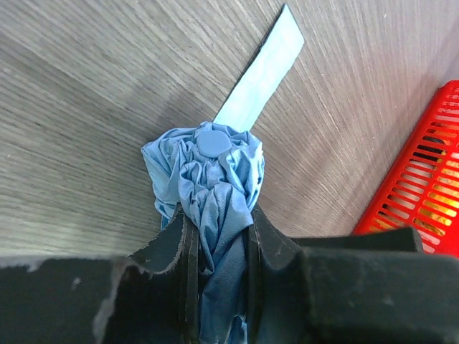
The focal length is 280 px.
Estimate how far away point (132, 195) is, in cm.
14.6
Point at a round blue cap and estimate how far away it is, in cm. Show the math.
Pixel: (214, 140)
Opposite edges: (199, 150), (226, 135)
Size in pixels = √((226 − 199)² + (150 − 135)²) = 31 px
True size ≈ 1.4 cm
Depth = focal length × true size / size in pixels = 280 × 1.4 / 31 = 12.6 cm
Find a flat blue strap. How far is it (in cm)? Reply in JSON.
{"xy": [262, 72], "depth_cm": 17.5}
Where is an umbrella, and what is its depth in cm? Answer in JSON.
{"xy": [208, 172], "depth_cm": 11.7}
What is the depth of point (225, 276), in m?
0.10
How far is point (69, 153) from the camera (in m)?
0.12
